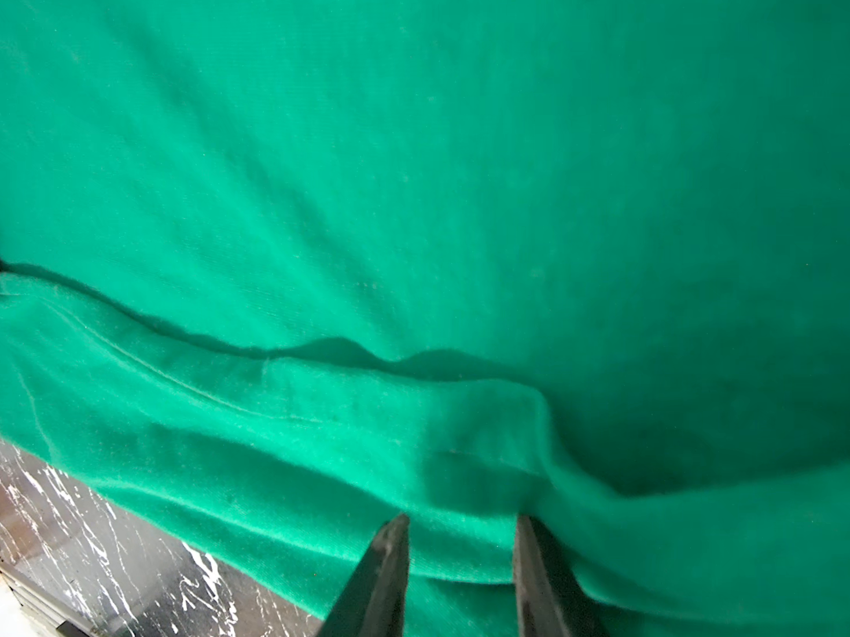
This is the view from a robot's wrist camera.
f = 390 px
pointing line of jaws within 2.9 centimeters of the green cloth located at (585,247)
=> no
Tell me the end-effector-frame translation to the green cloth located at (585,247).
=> 2.3 centimeters right, 6.6 centimeters up and 1.1 centimeters forward
